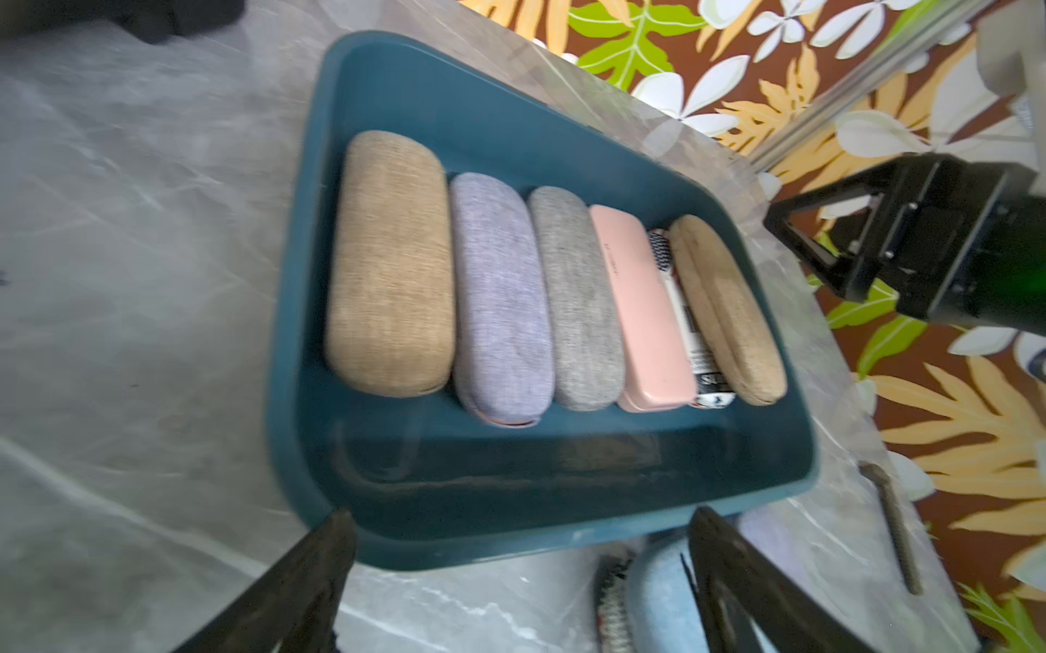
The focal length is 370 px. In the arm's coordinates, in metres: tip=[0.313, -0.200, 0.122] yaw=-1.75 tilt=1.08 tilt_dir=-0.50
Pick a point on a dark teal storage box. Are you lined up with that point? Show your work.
Dark teal storage box: at (316, 226)
Where the gripper would land if it went straight down: (462, 533)
Error right in the image ≈ -0.069 m
Error up in the image ≈ 0.096 m
Image right, in the arm's axes = (cos(yaw), sin(yaw)) = (cos(-1.75), sin(-1.75)) = (-0.178, -0.984)
Image up, in the arm's axes = (-sin(yaw), cos(yaw)) = (0.984, -0.178)
Move = error right × image right + error up × image up = -0.069 × (-0.178, -0.984) + 0.096 × (0.984, -0.178) = (0.107, 0.051) m
New position = tip + move = (0.313, -0.200) + (0.107, 0.051) = (0.420, -0.149) m
Distance to move = √(0.107² + 0.051²) = 0.119 m
Lined up (within 0.02 m)? 0.119 ≥ 0.02, so no
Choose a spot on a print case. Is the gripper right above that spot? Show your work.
Print case: at (688, 333)
Where the gripper would land if it went straight down: (462, 533)
Error right in the image ≈ 0.201 m
Error up in the image ≈ 0.139 m
Image right, in the arm's axes = (cos(yaw), sin(yaw)) = (cos(-1.75), sin(-1.75)) = (-0.178, -0.984)
Image up, in the arm's axes = (-sin(yaw), cos(yaw)) = (0.984, -0.178)
Move = error right × image right + error up × image up = 0.201 × (-0.178, -0.984) + 0.139 × (0.984, -0.178) = (0.101, -0.223) m
New position = tip + move = (0.313, -0.200) + (0.101, -0.223) = (0.414, -0.423) m
Distance to move = √(0.101² + (-0.223)²) = 0.245 m
Lined up (within 0.02 m)? 0.245 ≥ 0.02, so no
